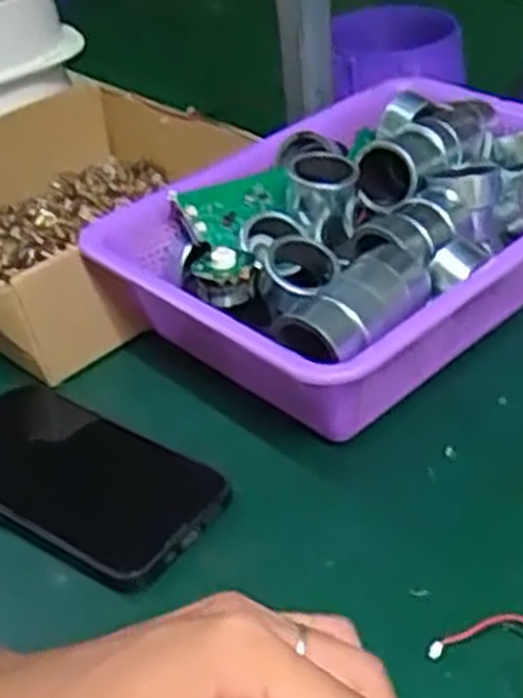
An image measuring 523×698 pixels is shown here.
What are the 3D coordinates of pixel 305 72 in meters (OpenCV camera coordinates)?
(0.028, -0.174, 0.601)

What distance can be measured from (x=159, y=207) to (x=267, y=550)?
199mm

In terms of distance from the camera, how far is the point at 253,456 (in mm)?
461

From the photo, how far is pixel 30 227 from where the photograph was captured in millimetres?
606

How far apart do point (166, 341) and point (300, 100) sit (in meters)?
0.194

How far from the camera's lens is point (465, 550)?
1.308ft

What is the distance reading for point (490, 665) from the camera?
355mm

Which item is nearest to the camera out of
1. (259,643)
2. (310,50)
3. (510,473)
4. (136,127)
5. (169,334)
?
(259,643)

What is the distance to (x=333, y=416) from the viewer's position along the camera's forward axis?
1.412 ft

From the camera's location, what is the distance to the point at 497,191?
48.0cm

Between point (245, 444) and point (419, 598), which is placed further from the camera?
point (245, 444)

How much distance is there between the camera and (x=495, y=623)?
36.8 centimetres

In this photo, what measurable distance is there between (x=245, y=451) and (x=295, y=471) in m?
0.030

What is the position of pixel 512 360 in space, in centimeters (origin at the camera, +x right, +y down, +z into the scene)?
(13.3, 0.6, 50.0)

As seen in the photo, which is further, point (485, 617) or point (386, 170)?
point (386, 170)

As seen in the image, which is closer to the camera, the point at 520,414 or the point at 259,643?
the point at 259,643

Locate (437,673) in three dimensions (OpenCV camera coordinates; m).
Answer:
(0.067, 0.123, 0.357)

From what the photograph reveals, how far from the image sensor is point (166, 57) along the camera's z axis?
1275mm

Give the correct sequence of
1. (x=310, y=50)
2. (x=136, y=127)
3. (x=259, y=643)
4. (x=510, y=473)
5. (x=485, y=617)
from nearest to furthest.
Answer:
(x=259, y=643) < (x=485, y=617) < (x=510, y=473) < (x=310, y=50) < (x=136, y=127)

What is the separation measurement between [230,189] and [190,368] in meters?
0.101

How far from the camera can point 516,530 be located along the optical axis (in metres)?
0.403

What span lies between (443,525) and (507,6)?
2.177ft

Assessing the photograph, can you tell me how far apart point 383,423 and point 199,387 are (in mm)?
102
